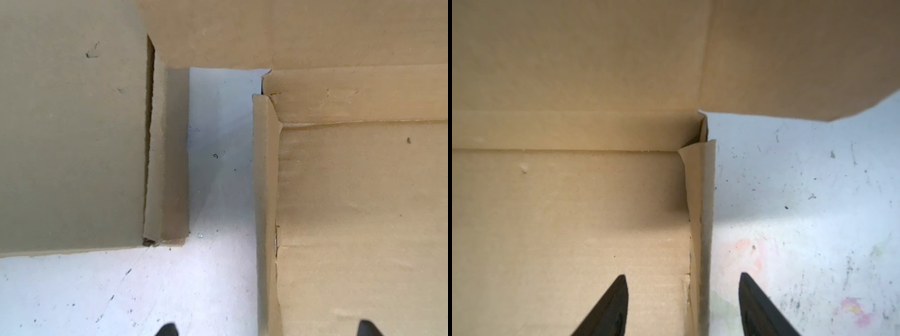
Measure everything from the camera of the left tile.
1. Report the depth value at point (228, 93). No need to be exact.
8 inches
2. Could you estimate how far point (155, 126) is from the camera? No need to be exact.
6 inches
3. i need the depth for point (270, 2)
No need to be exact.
4 inches
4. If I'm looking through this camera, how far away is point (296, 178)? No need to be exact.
8 inches
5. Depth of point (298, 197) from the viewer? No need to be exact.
8 inches
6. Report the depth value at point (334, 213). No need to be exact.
8 inches
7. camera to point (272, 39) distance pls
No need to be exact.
5 inches
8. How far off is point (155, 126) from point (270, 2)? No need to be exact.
3 inches
